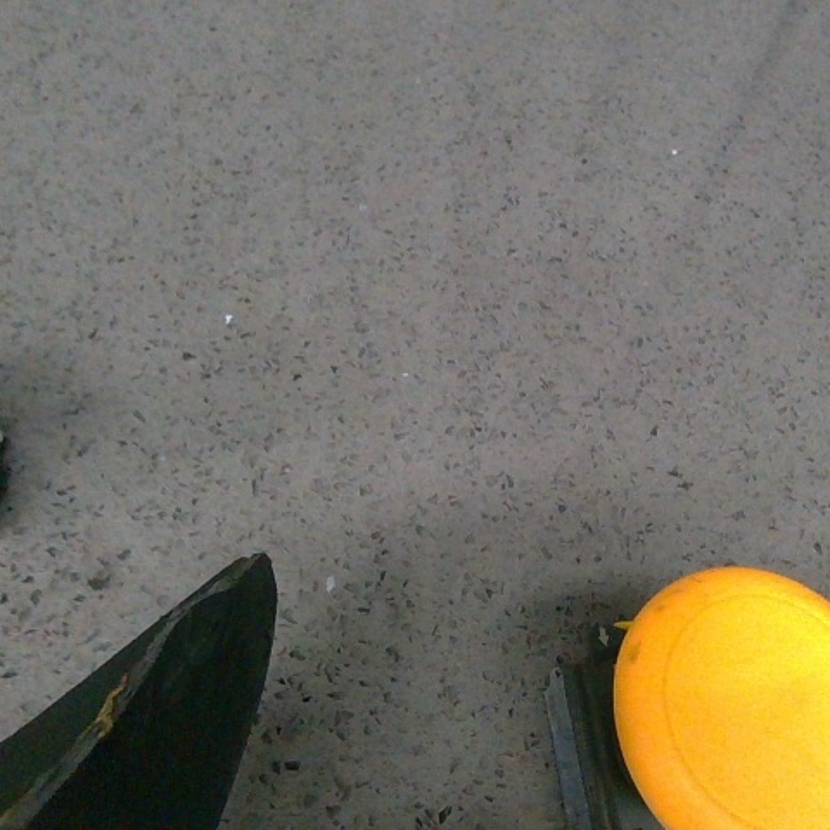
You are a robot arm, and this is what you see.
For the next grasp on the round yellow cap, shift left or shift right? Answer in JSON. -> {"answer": "right"}
